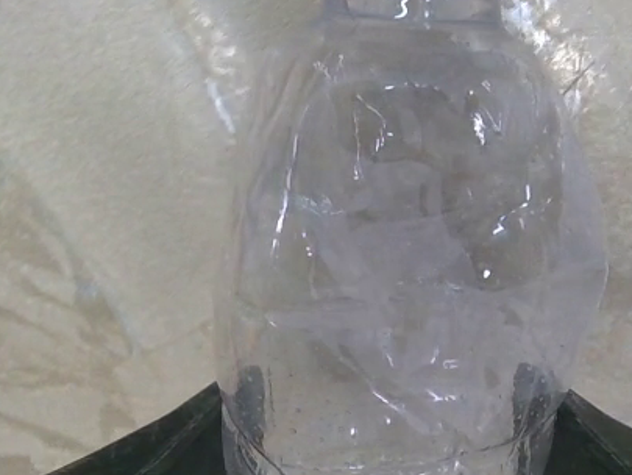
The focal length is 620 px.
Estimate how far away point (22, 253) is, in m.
0.159
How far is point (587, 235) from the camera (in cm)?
15.5
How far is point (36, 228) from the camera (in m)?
0.155
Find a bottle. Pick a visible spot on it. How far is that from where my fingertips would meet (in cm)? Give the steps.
Where the fingertips would meet: pixel (388, 379), depth ~ 14.9 cm
Bottle: pixel (415, 272), depth ~ 15.0 cm
Ahead = object depth - fingertip depth = 15.0 - 14.9 = 0.1 cm
Right of the fingertips ~ 0.7 cm
Down from the fingertips ~ -2.6 cm
Distance = sqrt(ahead**2 + right**2 + down**2) = sqrt(0.1**2 + 0.7**2 + (-2.6)**2) = 2.7 cm
